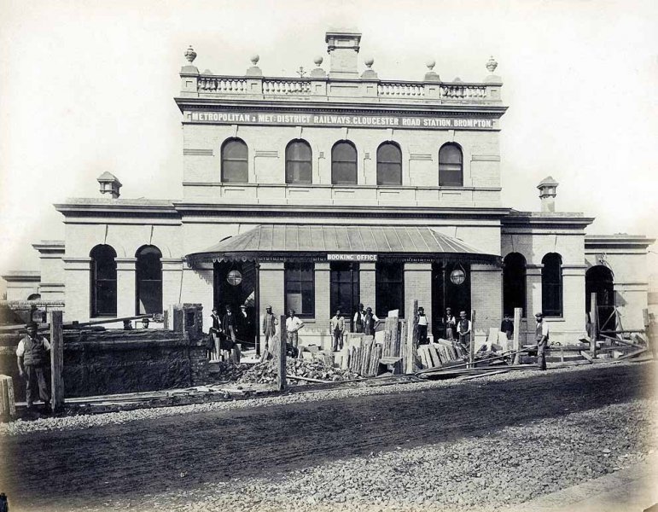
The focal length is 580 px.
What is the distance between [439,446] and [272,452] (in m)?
2.45

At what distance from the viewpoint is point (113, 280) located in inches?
807

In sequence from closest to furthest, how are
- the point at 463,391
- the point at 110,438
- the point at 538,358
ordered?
the point at 110,438
the point at 463,391
the point at 538,358

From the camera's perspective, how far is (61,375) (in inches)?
436

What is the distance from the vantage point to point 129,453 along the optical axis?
8.03 meters

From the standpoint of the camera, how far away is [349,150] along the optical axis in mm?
21781

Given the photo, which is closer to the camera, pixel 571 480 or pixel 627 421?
pixel 571 480

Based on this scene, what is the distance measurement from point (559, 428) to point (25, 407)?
31.3 feet

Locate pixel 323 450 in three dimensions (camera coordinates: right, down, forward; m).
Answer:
(-0.07, 2.78, 8.30)

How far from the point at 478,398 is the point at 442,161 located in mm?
11881

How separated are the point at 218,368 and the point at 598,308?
17707 millimetres

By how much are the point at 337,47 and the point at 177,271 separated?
10250 millimetres

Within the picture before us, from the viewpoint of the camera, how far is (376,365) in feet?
50.0

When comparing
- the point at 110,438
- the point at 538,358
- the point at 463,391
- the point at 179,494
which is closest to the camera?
the point at 179,494

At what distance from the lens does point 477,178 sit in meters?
22.0

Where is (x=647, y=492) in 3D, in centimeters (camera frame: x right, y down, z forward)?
(368, 274, 670)

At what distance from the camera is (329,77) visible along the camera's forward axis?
21.6 meters

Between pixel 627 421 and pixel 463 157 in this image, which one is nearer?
pixel 627 421

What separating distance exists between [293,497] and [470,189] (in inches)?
681

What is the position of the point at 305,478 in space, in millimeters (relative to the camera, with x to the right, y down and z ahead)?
(-292, 2721, 7090)

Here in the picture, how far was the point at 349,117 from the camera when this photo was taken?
70.8 ft

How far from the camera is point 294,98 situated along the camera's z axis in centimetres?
2127

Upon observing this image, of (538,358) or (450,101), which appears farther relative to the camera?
(450,101)
